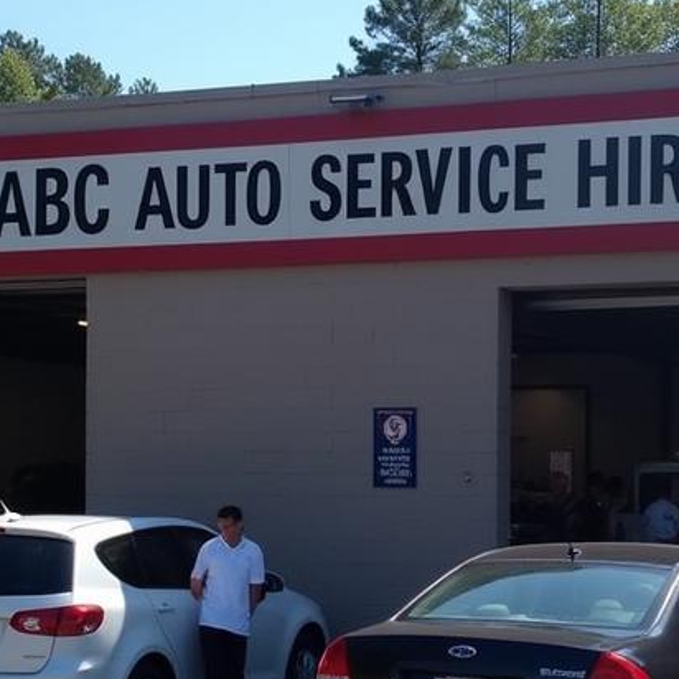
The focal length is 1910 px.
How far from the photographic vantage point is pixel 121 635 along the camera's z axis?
38.8 ft

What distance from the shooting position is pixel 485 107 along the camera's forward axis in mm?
15570

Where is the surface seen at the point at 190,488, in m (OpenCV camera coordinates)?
(-1.30, 1.30, 16.62)

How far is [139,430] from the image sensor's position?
16855 millimetres

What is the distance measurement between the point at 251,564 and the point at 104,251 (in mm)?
5015

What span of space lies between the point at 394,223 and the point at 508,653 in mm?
7683

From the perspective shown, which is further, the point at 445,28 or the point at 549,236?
the point at 445,28

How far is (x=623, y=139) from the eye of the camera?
592 inches

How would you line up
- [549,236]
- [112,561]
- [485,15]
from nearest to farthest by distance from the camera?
[112,561] < [549,236] < [485,15]

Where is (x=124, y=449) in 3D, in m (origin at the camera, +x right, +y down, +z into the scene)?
(-1.91, 0.98, 16.94)

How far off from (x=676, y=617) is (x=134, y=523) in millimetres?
4856

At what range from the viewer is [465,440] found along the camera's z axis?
15.6 meters

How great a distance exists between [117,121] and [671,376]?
14.6 metres

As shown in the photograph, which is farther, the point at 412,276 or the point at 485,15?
the point at 485,15

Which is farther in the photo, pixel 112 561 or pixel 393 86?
pixel 393 86

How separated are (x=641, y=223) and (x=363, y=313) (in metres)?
2.51

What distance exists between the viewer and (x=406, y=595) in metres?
15.7

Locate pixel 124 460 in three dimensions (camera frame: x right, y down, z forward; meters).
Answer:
(-1.92, 1.08, 16.95)

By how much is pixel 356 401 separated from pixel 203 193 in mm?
2272

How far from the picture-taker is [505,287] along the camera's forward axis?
15.6m

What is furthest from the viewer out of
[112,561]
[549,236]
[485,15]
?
[485,15]

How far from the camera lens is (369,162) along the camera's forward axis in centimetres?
1595

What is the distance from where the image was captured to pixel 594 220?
49.5 feet
